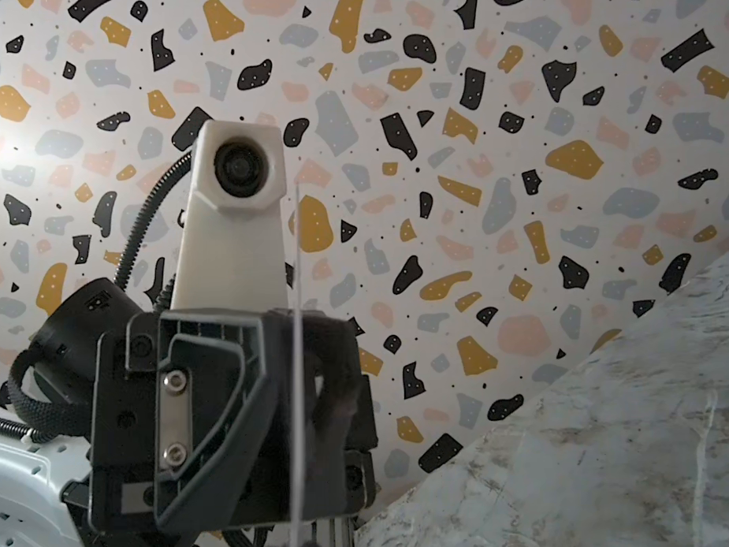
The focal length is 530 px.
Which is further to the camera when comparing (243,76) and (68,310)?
(243,76)

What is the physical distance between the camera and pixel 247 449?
125mm

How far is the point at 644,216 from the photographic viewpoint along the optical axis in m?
0.681

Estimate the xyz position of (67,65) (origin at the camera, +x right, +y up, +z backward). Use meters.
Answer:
(-0.373, 0.243, -0.615)

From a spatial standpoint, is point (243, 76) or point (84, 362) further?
point (243, 76)

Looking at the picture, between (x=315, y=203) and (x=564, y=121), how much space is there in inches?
12.09

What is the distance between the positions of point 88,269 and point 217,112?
0.834ft

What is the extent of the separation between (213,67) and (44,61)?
213mm

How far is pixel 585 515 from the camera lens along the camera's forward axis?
452 mm

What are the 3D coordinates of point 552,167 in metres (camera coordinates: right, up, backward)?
(0.218, 0.119, -0.669)

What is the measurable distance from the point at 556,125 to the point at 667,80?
127 millimetres

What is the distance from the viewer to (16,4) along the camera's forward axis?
599mm

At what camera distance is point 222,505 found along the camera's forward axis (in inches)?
5.51

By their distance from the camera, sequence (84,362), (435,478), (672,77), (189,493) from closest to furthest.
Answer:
(189,493), (84,362), (435,478), (672,77)

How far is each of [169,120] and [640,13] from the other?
22.10 inches

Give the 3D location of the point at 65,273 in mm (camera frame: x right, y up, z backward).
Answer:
(-395, 0, -648)

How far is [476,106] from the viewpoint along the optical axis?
2.153ft

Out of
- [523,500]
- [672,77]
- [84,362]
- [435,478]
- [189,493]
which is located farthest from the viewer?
[672,77]

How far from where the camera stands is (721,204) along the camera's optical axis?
68.3 cm

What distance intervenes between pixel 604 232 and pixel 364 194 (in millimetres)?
289

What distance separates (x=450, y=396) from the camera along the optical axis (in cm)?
70.0

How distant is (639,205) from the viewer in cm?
67.9

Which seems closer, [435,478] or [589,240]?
[435,478]
